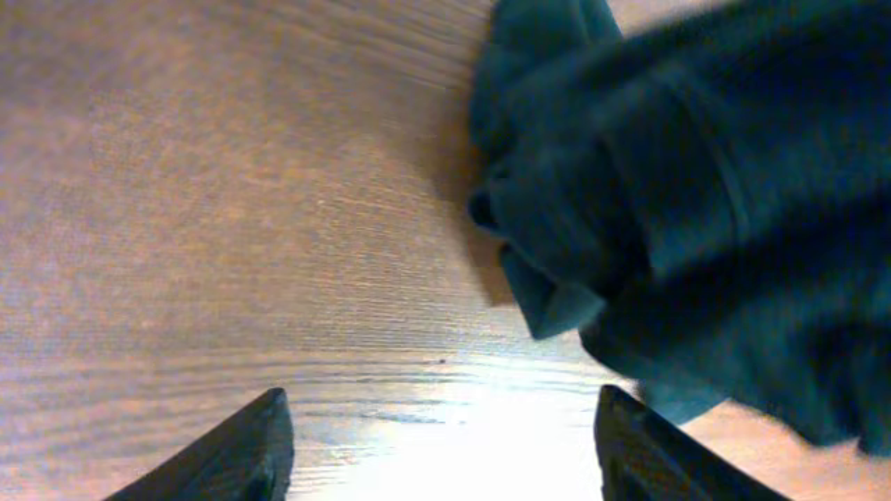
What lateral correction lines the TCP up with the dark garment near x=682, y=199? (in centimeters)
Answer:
Right 7 cm.
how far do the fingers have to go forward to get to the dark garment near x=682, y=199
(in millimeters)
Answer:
About 47 mm.
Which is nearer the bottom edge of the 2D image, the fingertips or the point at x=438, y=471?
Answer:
The point at x=438, y=471.
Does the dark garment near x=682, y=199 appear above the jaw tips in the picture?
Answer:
Yes.
